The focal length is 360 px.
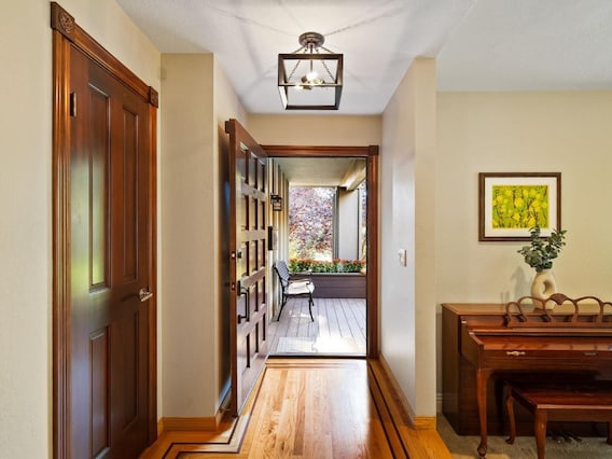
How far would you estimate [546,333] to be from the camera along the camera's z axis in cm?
227

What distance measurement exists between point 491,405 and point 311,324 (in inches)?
118

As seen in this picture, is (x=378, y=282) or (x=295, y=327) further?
(x=295, y=327)

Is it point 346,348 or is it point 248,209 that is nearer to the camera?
point 248,209

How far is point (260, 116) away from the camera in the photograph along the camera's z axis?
3.50 meters

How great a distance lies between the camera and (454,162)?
8.98 ft

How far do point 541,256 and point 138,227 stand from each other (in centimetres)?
262

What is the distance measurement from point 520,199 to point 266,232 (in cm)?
223

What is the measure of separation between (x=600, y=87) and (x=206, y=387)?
359 centimetres

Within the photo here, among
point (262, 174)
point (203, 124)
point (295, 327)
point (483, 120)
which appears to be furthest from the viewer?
point (295, 327)

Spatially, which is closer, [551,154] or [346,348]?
[551,154]

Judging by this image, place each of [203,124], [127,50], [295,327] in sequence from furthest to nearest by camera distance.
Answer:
[295,327] > [203,124] > [127,50]

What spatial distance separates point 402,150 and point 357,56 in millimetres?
761

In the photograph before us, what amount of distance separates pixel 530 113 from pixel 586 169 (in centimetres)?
60

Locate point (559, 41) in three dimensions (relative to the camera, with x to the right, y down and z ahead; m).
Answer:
(1.52, -1.12, 2.12)

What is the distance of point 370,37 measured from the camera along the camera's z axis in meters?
2.09

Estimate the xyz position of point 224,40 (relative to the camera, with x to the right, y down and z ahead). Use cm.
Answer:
(-48, -112, 215)

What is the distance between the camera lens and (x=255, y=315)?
3092 mm

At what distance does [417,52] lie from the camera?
227 centimetres

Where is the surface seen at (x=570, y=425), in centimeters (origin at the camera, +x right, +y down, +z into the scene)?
(176, 130, 235)

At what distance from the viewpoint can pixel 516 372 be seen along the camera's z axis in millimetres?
2367

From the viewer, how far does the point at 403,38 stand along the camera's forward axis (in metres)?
2.10

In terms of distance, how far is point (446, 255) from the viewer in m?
2.74
